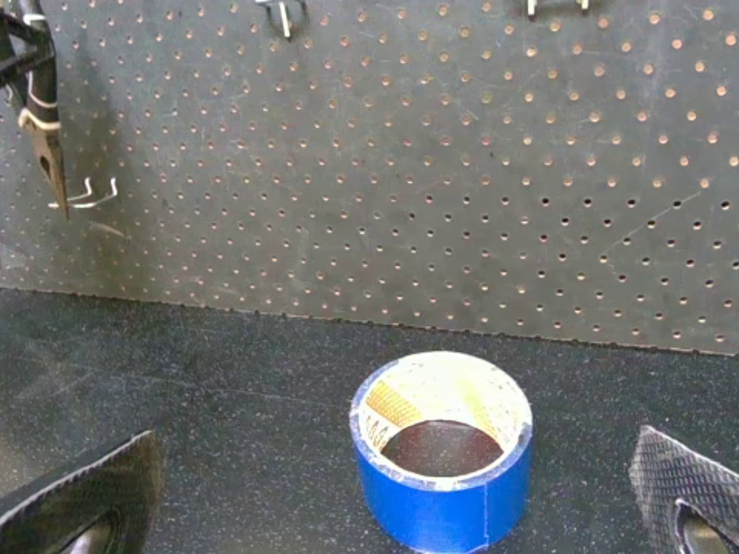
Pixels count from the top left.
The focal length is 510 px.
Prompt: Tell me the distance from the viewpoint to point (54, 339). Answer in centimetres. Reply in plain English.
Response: In this image, the depth of point (54, 339) is roughly 44.6 centimetres.

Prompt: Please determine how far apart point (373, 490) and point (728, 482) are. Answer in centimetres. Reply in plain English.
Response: In the real scene, point (373, 490) and point (728, 482) are separated by 19.3 centimetres, point to point.

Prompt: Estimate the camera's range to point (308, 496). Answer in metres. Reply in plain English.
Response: Point (308, 496) is at a depth of 0.275 metres.

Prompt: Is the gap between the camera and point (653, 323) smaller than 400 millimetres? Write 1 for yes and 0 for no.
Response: 1

